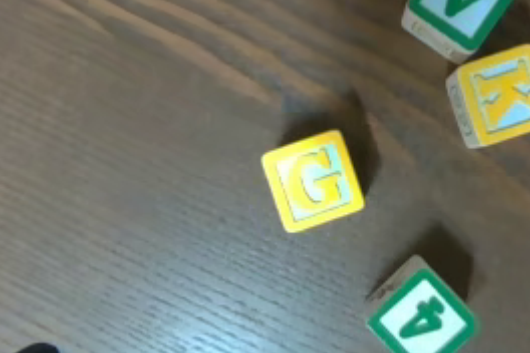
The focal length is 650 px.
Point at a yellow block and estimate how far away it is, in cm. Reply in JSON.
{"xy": [312, 179], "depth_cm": 23.3}
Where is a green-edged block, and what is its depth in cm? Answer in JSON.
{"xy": [422, 325], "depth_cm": 23.2}
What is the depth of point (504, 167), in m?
0.263
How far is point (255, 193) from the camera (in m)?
0.263
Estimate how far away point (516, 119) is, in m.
0.233
